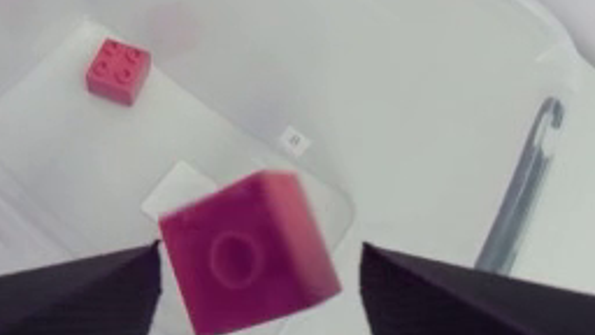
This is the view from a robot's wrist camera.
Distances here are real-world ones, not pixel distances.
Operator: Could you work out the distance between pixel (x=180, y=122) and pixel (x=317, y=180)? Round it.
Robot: 4 inches
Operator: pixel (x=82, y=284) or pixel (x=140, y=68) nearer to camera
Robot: Pixel (x=82, y=284)
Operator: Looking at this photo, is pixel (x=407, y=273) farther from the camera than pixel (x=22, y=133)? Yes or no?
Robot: No
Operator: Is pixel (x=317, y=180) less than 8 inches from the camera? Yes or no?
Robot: No
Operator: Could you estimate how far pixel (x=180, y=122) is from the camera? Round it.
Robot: 13 inches
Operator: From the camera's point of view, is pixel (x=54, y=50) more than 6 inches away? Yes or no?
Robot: Yes
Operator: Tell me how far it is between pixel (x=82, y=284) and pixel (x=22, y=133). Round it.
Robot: 10 inches
